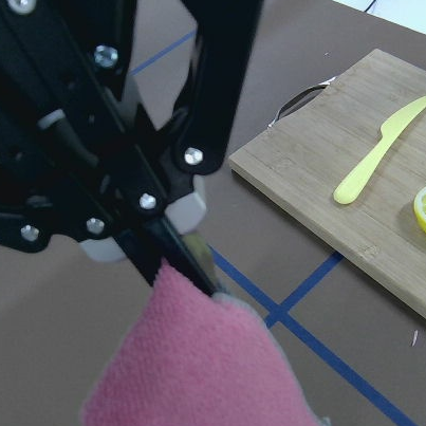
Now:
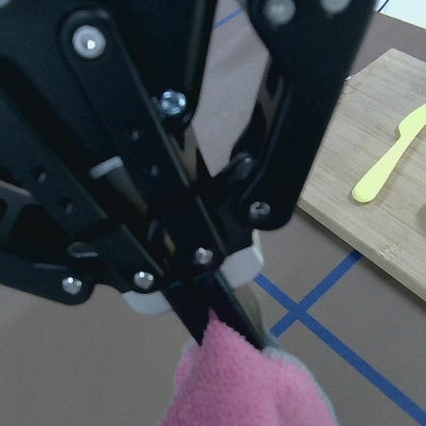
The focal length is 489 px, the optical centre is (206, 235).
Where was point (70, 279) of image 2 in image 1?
moved
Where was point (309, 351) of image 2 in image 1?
[289, 352]
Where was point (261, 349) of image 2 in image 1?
moved
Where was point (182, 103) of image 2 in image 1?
moved
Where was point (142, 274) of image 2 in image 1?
moved
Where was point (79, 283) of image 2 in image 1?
moved
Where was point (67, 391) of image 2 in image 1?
[51, 393]
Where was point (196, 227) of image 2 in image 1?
moved
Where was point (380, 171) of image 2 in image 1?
[361, 173]
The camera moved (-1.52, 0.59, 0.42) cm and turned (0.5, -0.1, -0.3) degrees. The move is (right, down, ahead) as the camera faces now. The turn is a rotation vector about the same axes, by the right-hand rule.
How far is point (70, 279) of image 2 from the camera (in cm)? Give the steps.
In image 1: it moved, so can't triangulate
Depth by eye ≈ 13.1 cm
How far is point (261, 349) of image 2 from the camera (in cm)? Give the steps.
In image 1: it moved, so can't triangulate
Depth by eye ≈ 15.7 cm
